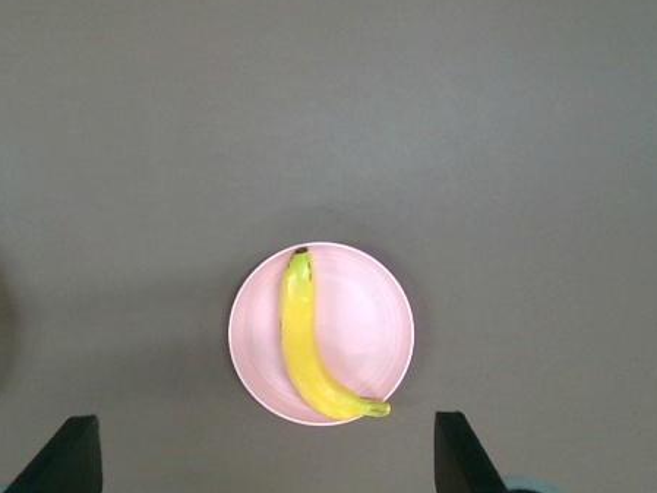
Question: Does the spot at pixel column 373, row 275 fall at a range of less than 100 centimetres from the camera?
Answer: Yes

Question: Estimate depth: the spot at pixel column 457, row 46.
Answer: 60.5 centimetres

Question: Depth of the spot at pixel column 640, row 315 from the viewer?
Answer: 63.7 centimetres

Question: What's the distance between the spot at pixel column 457, row 46 and the spot at pixel column 588, row 484?
Answer: 50.7 centimetres

Question: The spot at pixel column 480, row 187 is how far from the camera?
Answer: 62.0 centimetres

Question: What's the distance to the spot at pixel column 534, row 404 from the camera position?
Answer: 64.3 centimetres

